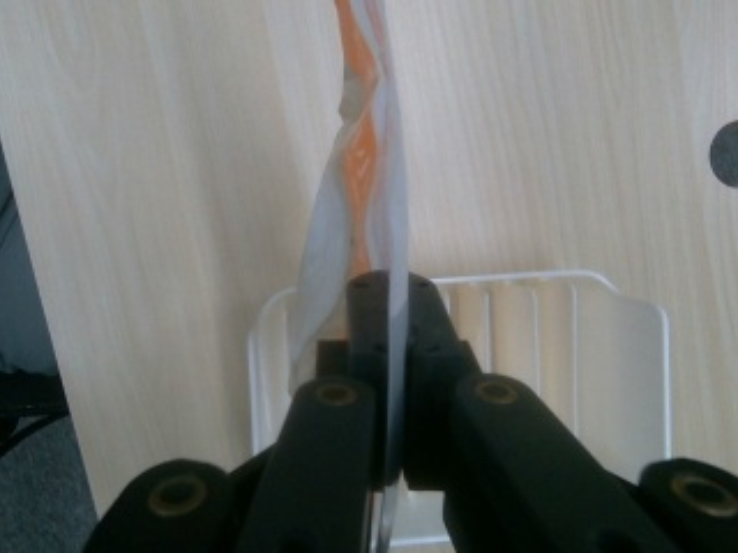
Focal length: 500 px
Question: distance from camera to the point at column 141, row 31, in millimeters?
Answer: 324

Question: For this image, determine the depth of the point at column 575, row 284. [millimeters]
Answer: 334

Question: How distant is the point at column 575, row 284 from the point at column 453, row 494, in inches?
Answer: 11.4

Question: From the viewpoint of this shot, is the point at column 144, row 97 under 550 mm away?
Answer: Yes.

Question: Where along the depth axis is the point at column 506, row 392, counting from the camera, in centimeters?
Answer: 7.4

